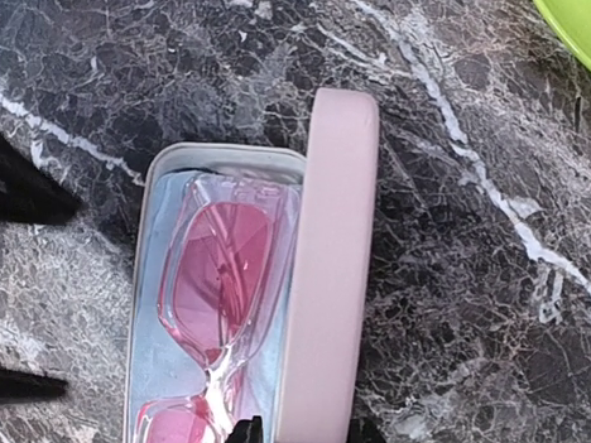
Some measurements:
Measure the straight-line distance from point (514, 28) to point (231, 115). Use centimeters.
13.1 cm
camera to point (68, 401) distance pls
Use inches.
7.0 in
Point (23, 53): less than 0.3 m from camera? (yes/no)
yes
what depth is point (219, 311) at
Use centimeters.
14.8 cm
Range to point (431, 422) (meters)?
0.150 m
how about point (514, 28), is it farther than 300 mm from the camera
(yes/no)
no
